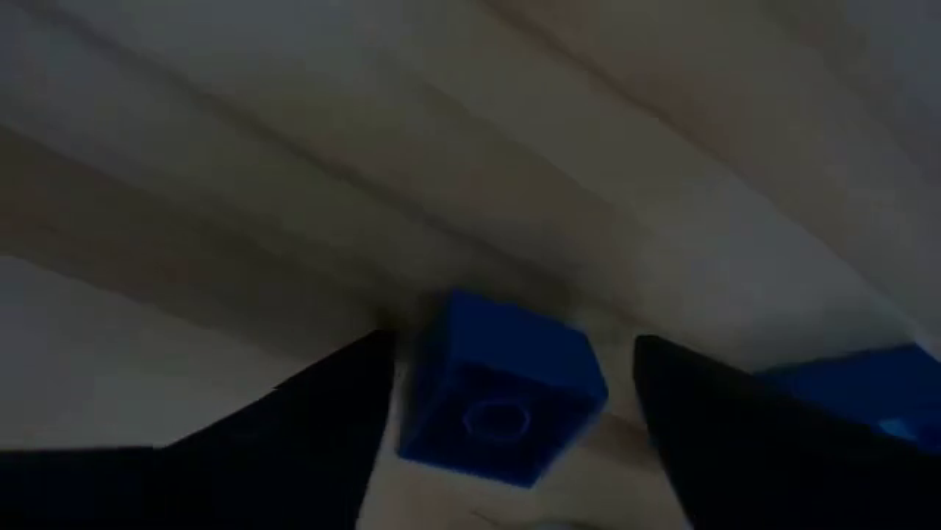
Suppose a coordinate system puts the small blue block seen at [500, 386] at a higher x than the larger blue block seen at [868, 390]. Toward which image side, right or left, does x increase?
left

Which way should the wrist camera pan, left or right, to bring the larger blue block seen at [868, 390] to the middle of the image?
right

